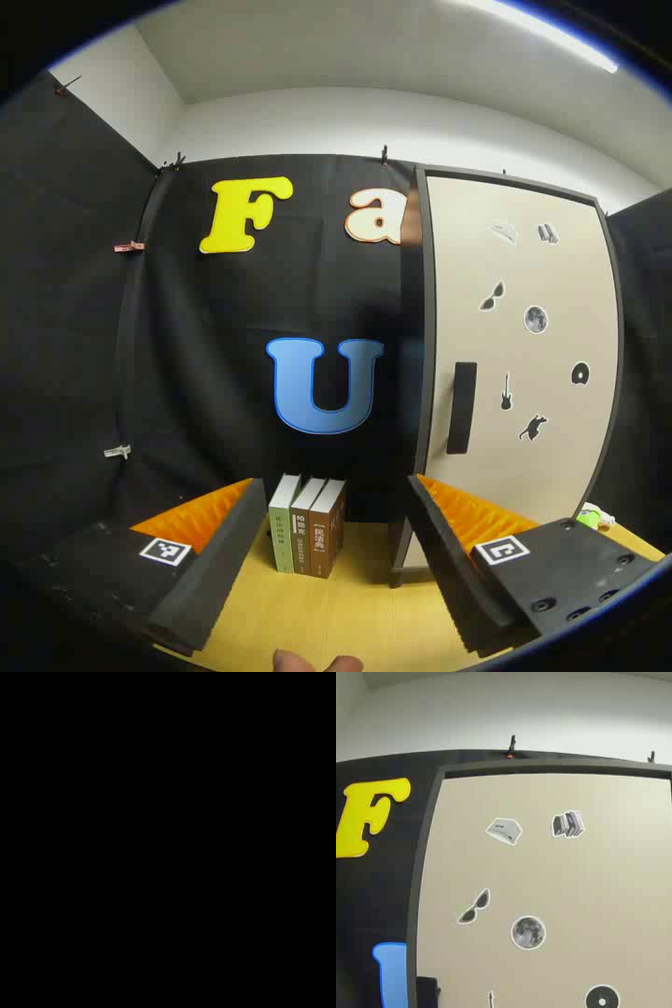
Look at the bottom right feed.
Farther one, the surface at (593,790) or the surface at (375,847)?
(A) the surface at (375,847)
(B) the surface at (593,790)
A

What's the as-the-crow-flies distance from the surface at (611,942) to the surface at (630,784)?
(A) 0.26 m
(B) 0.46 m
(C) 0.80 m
A

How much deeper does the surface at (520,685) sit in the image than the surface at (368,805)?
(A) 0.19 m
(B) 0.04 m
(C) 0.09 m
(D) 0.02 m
A

